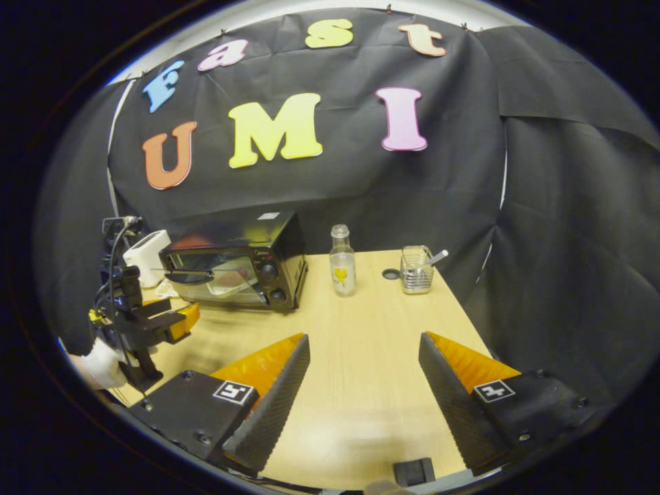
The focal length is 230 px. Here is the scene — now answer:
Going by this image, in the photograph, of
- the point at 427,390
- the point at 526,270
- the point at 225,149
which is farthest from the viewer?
the point at 225,149

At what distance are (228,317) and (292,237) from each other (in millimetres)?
289

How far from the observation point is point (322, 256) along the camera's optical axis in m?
0.756

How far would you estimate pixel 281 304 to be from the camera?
477 mm

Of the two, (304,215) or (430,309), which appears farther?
(304,215)

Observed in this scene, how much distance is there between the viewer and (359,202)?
779mm

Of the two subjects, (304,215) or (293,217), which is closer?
(293,217)

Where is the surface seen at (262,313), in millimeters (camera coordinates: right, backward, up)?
(-169, -503, -179)

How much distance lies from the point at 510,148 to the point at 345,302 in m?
0.866

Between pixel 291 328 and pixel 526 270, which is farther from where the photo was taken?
pixel 526 270

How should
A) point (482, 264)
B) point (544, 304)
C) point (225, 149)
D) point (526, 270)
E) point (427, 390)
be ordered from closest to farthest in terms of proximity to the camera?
point (427, 390), point (544, 304), point (526, 270), point (225, 149), point (482, 264)

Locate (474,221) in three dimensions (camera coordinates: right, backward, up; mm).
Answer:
(582, -750, 125)

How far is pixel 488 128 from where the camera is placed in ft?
1.851

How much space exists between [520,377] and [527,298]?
813 mm

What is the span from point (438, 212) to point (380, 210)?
0.228 m

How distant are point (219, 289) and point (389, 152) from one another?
71.7 centimetres

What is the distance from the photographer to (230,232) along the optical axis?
1.657 ft

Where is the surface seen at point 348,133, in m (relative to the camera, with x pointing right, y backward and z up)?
(0.050, -0.674, 0.455)

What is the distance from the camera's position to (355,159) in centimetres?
71.3

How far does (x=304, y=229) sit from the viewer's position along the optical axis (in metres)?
0.841

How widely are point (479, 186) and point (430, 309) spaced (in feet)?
1.976

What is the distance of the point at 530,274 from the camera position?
53.5 cm

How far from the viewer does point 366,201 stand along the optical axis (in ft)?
2.542
